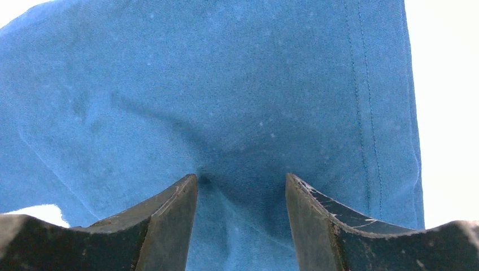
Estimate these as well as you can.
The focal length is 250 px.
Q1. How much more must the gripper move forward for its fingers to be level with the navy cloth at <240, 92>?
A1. 3.7 centimetres

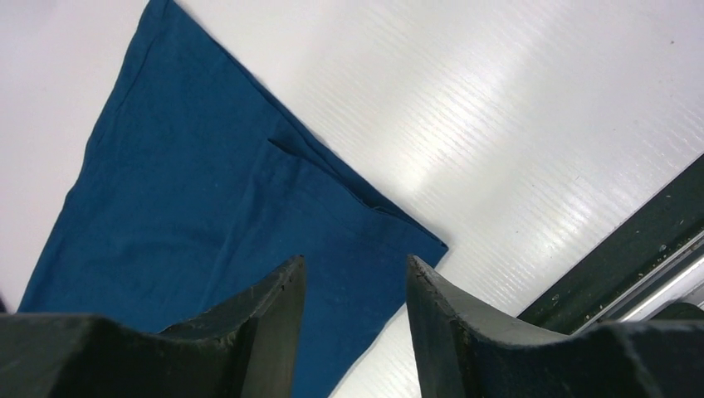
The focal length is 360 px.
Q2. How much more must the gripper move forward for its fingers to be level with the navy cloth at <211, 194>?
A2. 11.8 centimetres

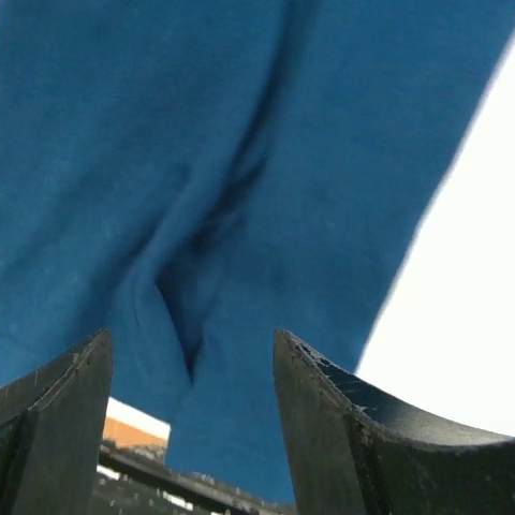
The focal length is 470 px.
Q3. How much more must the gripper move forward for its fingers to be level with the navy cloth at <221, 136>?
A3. 9.1 centimetres

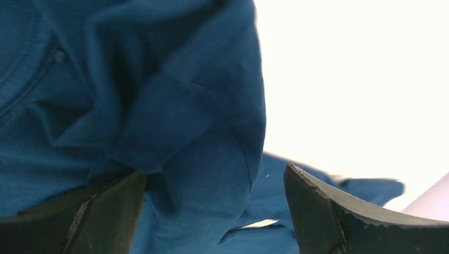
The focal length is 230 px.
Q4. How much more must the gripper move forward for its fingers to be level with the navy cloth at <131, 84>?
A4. 0.5 centimetres

